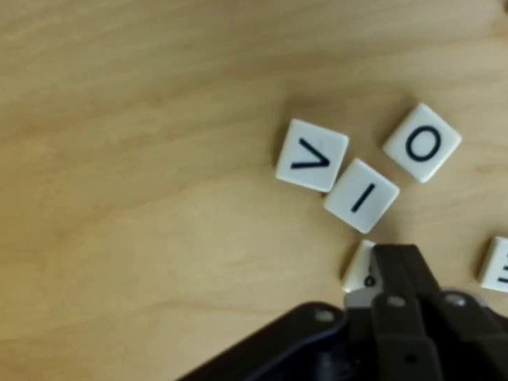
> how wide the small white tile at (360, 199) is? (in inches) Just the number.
0.7
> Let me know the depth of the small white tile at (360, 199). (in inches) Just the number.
6.4
